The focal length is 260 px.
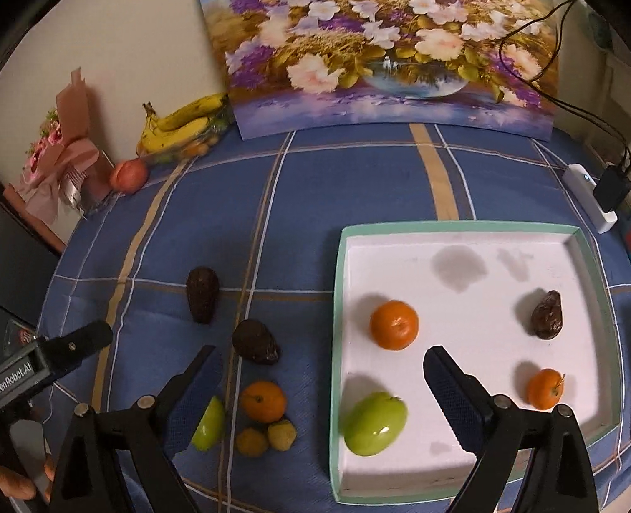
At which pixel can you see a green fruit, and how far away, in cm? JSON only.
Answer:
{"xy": [208, 424], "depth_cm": 16.2}

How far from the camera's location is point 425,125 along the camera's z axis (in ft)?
1.16

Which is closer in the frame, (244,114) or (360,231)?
(360,231)

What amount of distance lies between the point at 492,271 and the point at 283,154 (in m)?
0.32

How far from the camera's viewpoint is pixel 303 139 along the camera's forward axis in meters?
0.38

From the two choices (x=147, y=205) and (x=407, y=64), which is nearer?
(x=407, y=64)

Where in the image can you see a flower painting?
(389, 57)

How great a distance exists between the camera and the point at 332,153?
0.34 meters

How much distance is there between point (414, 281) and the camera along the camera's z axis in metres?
0.22

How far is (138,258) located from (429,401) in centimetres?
40.6

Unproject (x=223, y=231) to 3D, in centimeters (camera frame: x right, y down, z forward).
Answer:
(-11.5, -3.3, 30.4)

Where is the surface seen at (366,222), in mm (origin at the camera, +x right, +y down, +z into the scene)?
(54, -36, 265)

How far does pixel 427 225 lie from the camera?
0.22 meters

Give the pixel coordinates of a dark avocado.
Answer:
(548,314)

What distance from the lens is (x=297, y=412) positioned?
0.593 feet

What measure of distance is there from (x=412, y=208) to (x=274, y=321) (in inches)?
7.26

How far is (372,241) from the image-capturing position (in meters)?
0.24

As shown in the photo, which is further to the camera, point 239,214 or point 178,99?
point 178,99

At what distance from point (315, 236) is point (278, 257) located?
0.148 ft

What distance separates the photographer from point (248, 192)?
33.2cm
